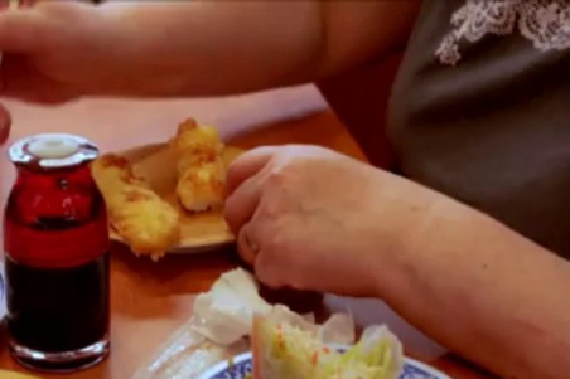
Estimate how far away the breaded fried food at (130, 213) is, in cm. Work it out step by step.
Opposite edges: (93, 162), (174, 245)
True span ~ 10.1 cm
Span in pixels = sqrt((174 - 93)**2 + (245 - 162)**2) = 116 px
Focal length ~ 1220 px
Depth = focal length * true span / span in pixels = 1220 * 10.1 / 116 = 106.2 cm
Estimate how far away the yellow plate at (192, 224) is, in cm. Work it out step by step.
Opposite edges: (112, 152), (243, 152)
True span ~ 12.4 cm
Span in pixels = 243 - 112 = 131 px
Depth = focal length * true span / span in pixels = 1220 * 12.4 / 131 = 115.5 cm
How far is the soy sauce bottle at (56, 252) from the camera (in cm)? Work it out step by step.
Opposite edges: (57, 133), (56, 371)
True span ~ 16.9 cm
Span in pixels = sqrt((57 - 56)**2 + (371 - 133)**2) = 238 px
Depth = focal length * true span / span in pixels = 1220 * 16.9 / 238 = 86.6 cm
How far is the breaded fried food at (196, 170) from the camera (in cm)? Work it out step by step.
Opposite edges: (192, 118), (199, 212)
True span ~ 8.8 cm
Span in pixels = sqrt((199 - 192)**2 + (212 - 118)**2) = 94 px
Depth = focal length * true span / span in pixels = 1220 * 8.8 / 94 = 114.2 cm
